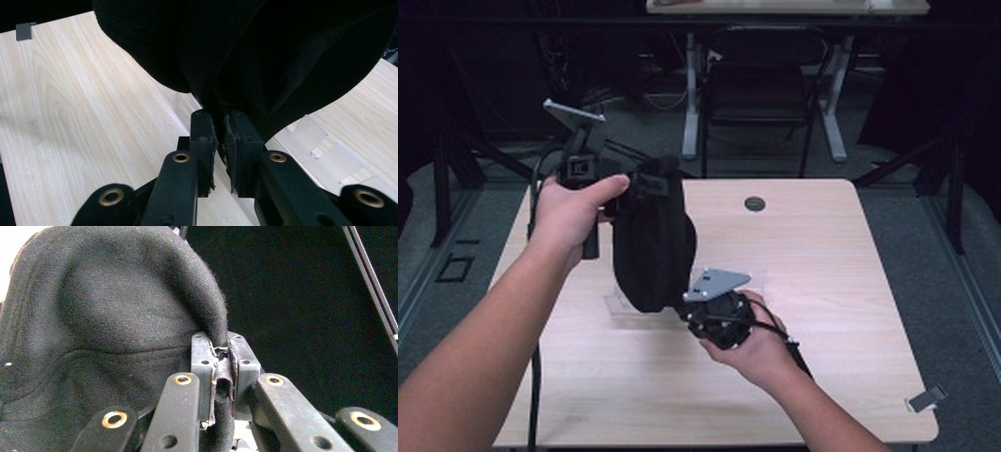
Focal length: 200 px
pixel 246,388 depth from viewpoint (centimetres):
8.3
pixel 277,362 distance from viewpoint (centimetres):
124.4
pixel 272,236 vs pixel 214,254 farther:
pixel 214,254
